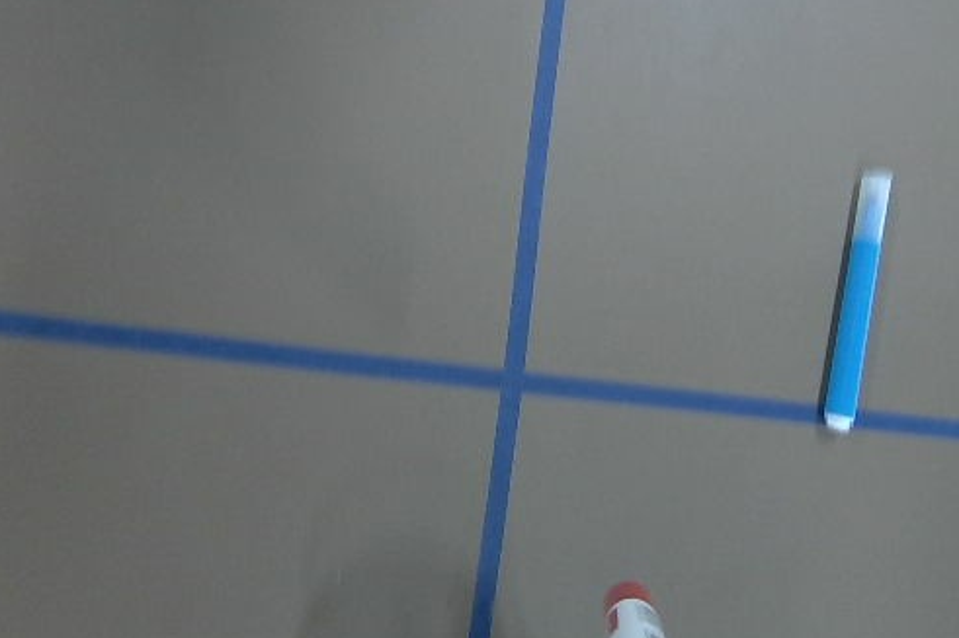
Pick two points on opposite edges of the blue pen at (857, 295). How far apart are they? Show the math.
Real size ≈ 15.0 cm
Edges: (837, 429), (877, 171)
Size in the image = sqrt((877 - 837)^2 + (429 - 171)^2) = 261 px
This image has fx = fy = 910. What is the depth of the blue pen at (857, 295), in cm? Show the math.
Depth = focal length * real size / size in the image = 910 * 15.0 / 261 = 52.3 cm
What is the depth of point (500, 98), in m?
0.466
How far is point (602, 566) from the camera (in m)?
0.423
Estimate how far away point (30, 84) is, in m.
0.406
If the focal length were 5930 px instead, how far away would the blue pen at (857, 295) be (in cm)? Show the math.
Depth = focal length * real size / size in the image = 5930 * 15.0 / 261 = 340.8 cm
